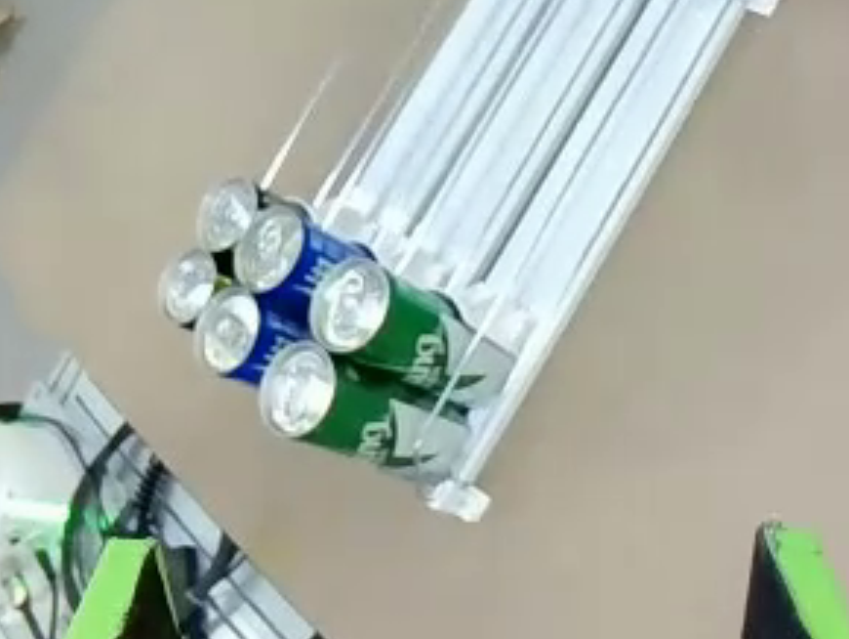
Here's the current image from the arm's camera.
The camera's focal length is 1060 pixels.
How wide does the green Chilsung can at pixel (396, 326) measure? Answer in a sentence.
To fit around the green Chilsung can at pixel (396, 326), the fingers should spread 51 mm.
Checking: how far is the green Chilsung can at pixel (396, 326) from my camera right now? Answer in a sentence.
Relative to the camera, the green Chilsung can at pixel (396, 326) sits at a depth of 551 mm.
